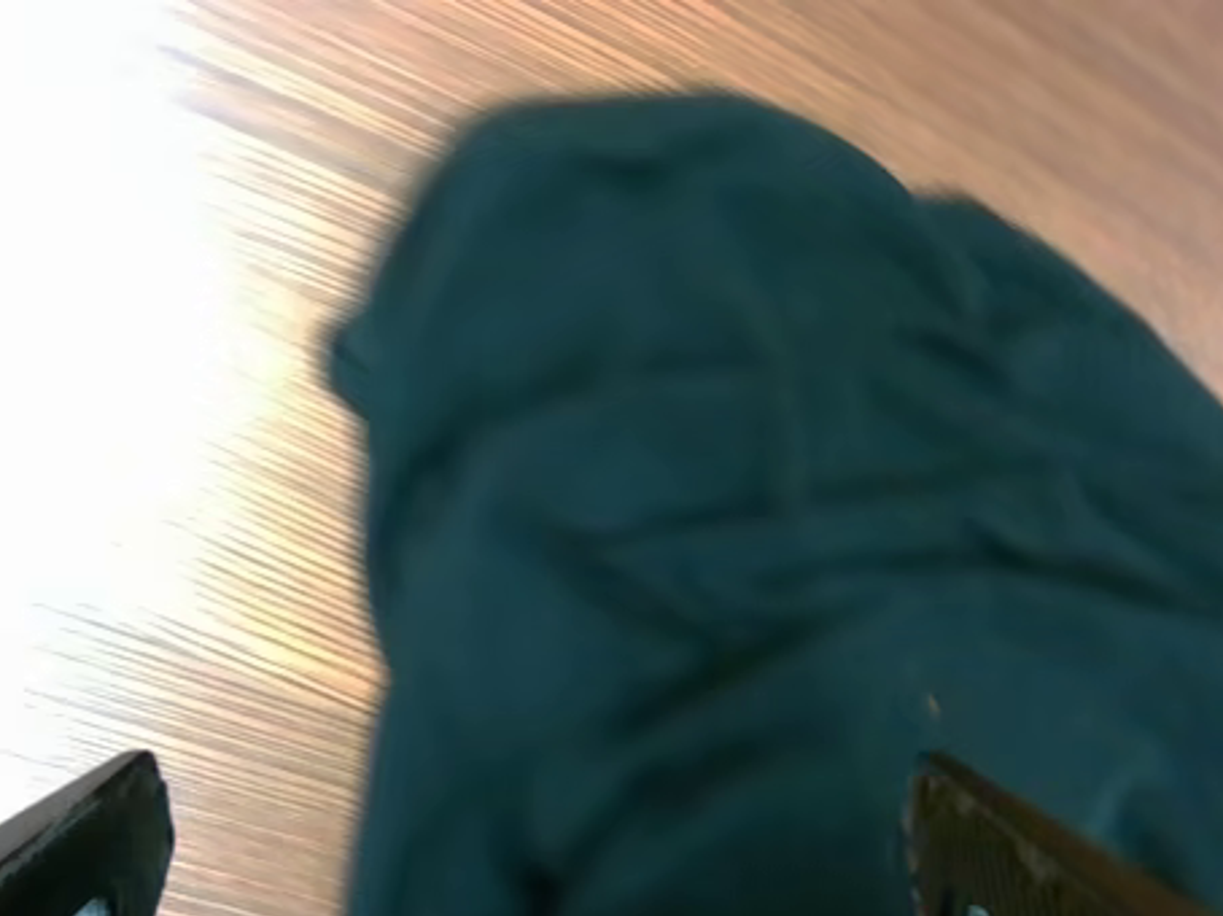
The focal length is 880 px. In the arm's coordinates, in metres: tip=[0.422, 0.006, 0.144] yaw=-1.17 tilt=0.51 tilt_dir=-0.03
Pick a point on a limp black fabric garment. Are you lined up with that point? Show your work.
Limp black fabric garment: at (825, 510)
Spot straight below the gripper: (415, 605)
Error right in the picture ≈ 0.128 m
Error up in the picture ≈ 0.027 m
Picture right, in the arm's axes = (cos(yaw), sin(yaw)) = (cos(-1.17), sin(-1.17)) = (0.390, -0.921)
Picture up, in the arm's axes = (-sin(yaw), cos(yaw)) = (0.921, 0.390)
Move = error right · picture right + error up · picture up = 0.128 · (0.390, -0.921) + 0.027 · (0.921, 0.390) = (0.075, -0.107) m
Target = tip + move = (0.422, 0.006) + (0.075, -0.107) = (0.497, -0.101) m
Distance to move = √(0.075² + (-0.107)²) = 0.131 m
Lined up (within 0.02 m)? 0.131 ≥ 0.02, so no
